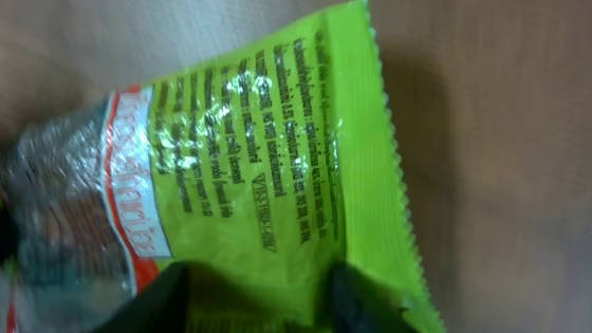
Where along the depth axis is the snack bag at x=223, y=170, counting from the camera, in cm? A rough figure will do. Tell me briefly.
About 8 centimetres from the camera.
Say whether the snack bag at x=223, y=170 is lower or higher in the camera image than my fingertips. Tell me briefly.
In the camera image, the snack bag at x=223, y=170 appears higher than the fingertips.
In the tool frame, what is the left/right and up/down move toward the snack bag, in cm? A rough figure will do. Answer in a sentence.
Go 1 centimetre left and 3 centimetres up.
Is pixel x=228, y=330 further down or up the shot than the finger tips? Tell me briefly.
Pixel x=228, y=330 is further down in the shot.
